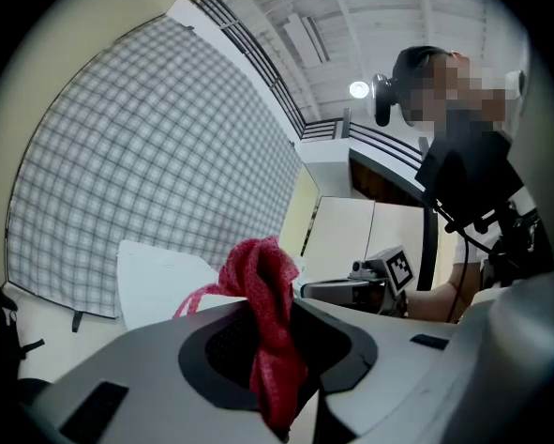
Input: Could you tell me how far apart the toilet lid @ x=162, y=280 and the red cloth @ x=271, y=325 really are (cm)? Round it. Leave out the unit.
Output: 40
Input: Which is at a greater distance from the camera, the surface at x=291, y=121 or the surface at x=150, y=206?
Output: surface at x=291, y=121
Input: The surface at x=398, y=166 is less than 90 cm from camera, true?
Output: no
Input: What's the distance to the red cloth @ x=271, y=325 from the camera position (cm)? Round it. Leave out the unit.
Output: 9
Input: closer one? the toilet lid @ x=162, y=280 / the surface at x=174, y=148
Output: toilet lid @ x=162, y=280
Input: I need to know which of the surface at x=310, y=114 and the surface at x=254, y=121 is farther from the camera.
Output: surface at x=310, y=114
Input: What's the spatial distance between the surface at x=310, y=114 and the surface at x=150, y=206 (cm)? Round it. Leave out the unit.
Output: 555
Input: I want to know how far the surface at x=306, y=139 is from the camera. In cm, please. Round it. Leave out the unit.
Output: 309
